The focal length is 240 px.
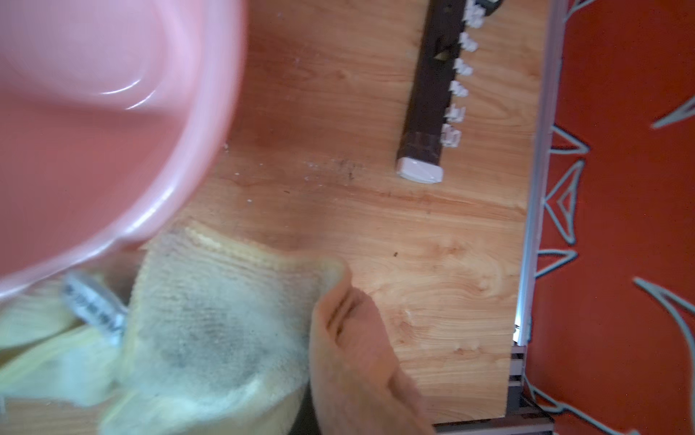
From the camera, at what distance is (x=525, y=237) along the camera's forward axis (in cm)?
31.9

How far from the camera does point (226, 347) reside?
0.079 meters

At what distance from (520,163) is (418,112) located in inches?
6.29

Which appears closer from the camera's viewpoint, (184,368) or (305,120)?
(184,368)

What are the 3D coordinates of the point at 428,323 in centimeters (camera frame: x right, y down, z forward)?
(10.6, 12.5, 29.4)

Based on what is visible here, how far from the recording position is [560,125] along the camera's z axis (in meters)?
0.371

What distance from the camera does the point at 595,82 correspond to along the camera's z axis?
1.098 ft

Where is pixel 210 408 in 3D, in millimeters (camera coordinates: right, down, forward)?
(-42, 58, 78)

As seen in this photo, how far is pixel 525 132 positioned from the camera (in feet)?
1.021

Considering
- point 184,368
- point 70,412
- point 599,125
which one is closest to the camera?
point 184,368

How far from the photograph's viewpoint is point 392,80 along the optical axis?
272 mm

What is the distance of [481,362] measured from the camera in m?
0.312

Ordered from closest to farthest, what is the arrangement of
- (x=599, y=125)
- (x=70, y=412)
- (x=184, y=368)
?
(x=184, y=368), (x=70, y=412), (x=599, y=125)

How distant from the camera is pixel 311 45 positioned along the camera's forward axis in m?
0.253

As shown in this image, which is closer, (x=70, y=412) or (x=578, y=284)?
(x=70, y=412)

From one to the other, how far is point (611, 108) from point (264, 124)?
0.439 m

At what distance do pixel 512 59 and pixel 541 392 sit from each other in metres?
0.445

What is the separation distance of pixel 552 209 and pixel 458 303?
0.221 m

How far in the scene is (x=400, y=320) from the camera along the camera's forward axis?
0.286m

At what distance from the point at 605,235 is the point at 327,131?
1.231 feet

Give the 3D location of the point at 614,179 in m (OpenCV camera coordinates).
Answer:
(0.348, -0.040, 0.309)

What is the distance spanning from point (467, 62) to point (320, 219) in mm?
247

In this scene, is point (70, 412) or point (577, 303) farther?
point (577, 303)
